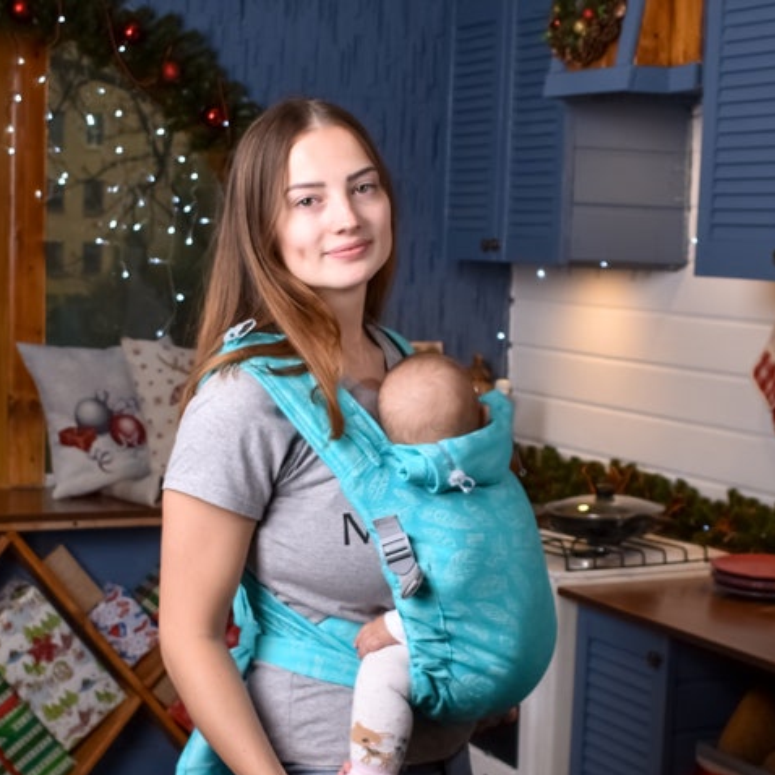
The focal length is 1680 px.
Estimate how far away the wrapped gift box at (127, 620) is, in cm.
434.0
